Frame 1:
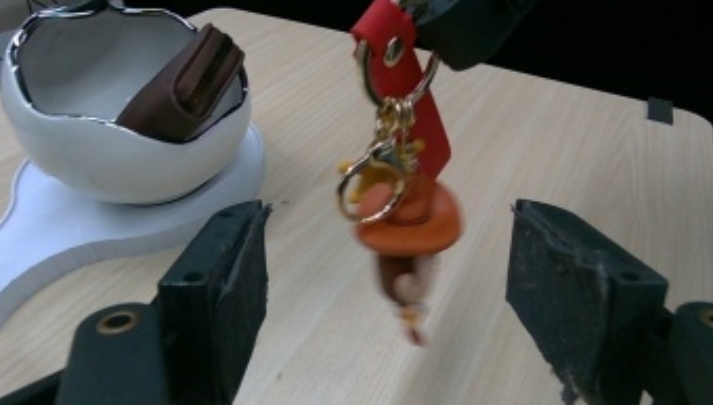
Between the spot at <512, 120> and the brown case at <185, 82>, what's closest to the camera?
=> The brown case at <185, 82>
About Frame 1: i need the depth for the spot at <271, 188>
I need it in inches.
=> 12.9 inches
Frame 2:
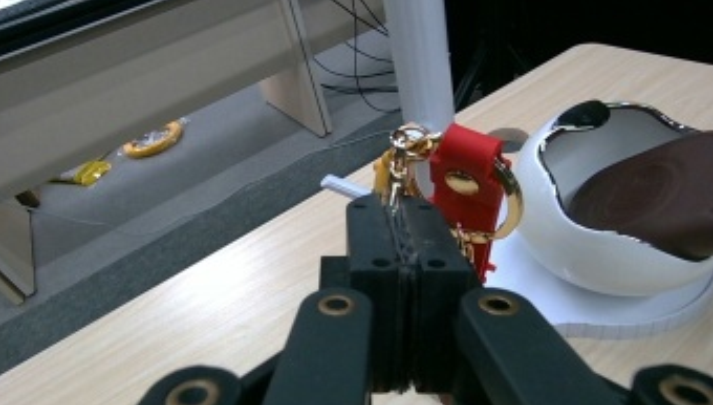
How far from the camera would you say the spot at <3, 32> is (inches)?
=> 30.9 inches
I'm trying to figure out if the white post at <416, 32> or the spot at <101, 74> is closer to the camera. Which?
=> The white post at <416, 32>
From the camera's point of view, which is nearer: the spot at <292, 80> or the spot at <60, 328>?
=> The spot at <60, 328>
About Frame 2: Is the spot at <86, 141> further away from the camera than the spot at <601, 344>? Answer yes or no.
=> Yes
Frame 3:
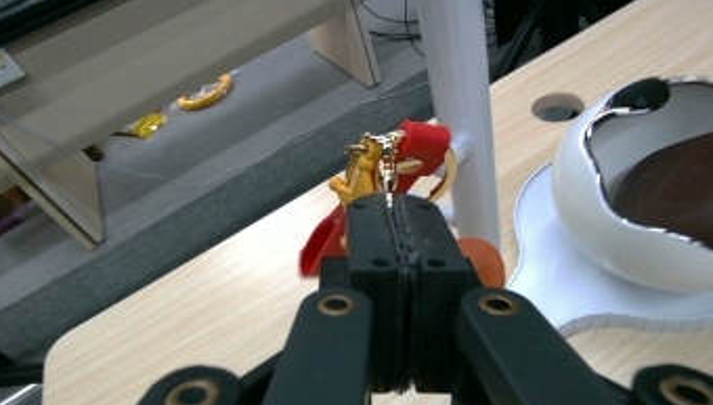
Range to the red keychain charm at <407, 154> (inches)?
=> 5.9 inches
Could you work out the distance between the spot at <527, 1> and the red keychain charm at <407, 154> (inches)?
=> 59.2 inches
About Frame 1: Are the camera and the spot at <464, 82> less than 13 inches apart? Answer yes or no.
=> No
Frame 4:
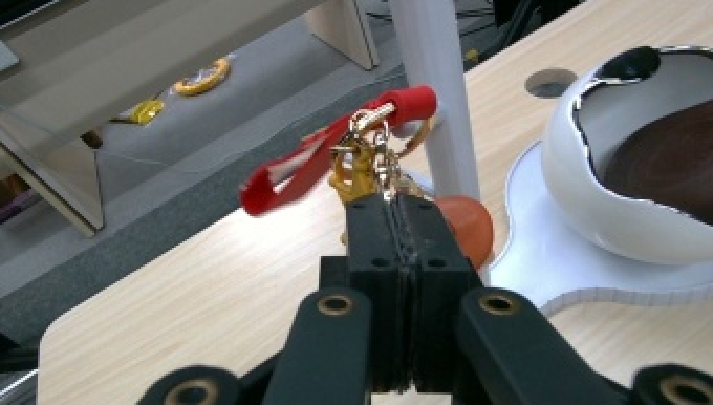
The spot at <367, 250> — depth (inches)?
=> 3.5 inches
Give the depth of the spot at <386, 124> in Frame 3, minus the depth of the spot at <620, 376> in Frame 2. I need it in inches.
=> 54.5 inches
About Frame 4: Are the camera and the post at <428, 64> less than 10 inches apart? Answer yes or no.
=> Yes
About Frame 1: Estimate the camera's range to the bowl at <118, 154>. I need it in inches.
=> 9.0 inches
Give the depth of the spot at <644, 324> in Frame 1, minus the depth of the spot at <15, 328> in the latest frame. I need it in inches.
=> -52.8 inches
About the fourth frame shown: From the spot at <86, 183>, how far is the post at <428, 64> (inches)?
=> 73.0 inches
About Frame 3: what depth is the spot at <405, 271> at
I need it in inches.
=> 3.3 inches
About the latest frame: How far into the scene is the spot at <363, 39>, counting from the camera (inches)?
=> 68.1 inches
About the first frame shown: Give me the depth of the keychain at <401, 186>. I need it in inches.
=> 5.3 inches
